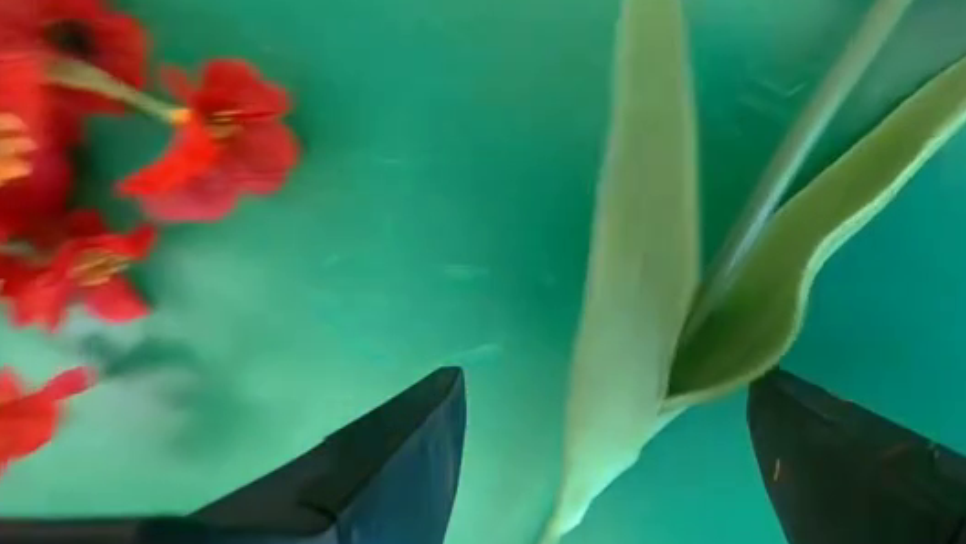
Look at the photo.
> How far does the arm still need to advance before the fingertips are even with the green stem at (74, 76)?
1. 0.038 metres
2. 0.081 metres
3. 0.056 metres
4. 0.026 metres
4. 0.026 metres
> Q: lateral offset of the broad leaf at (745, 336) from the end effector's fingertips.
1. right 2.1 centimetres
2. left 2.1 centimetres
1. right 2.1 centimetres
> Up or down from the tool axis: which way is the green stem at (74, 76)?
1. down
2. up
2. up
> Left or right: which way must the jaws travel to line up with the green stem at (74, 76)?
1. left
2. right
1. left
